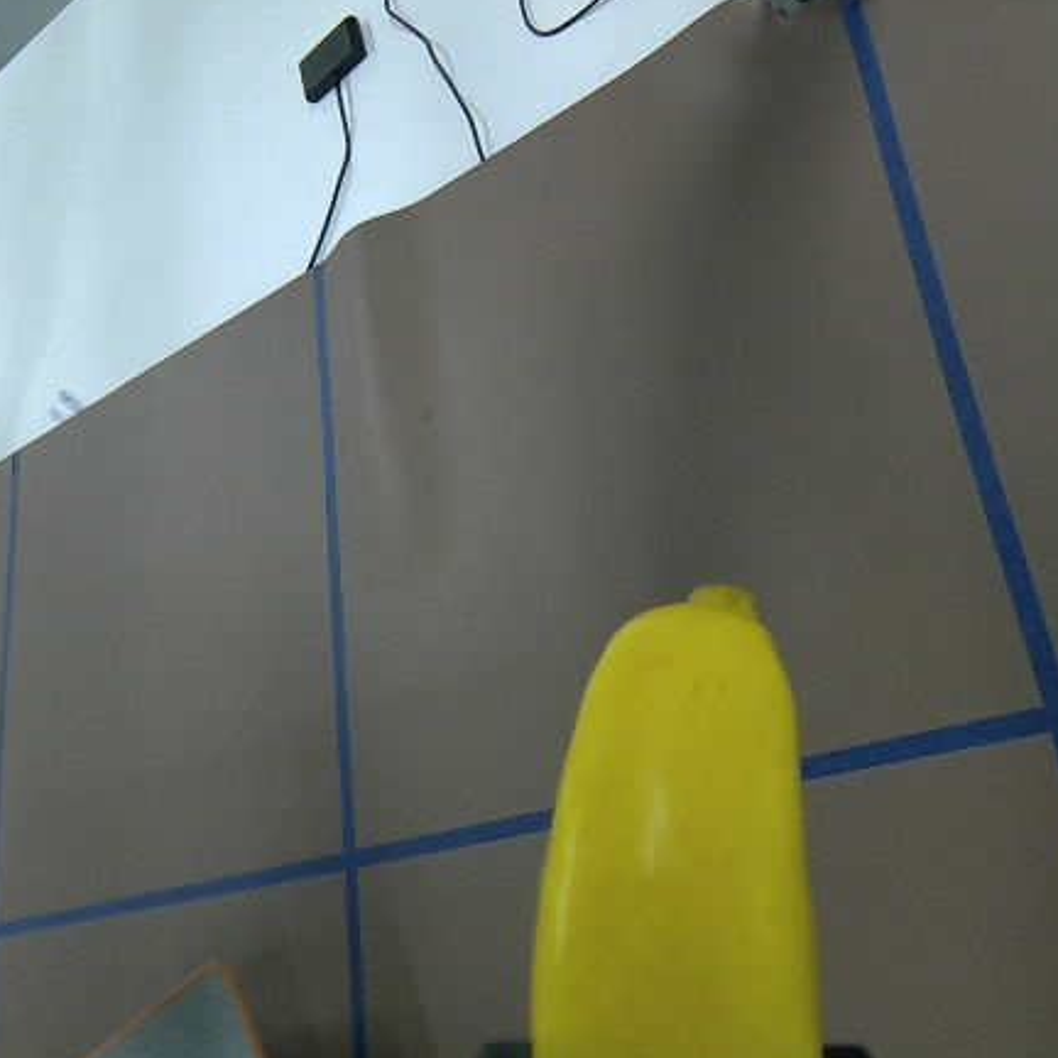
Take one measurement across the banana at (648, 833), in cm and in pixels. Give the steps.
True span ≈ 3.3 cm
Edge pixels: (552, 833), (802, 833)
Span in the image = 802 - 552 = 250 px
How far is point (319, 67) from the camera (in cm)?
102.3
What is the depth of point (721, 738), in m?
0.152
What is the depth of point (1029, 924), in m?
0.427
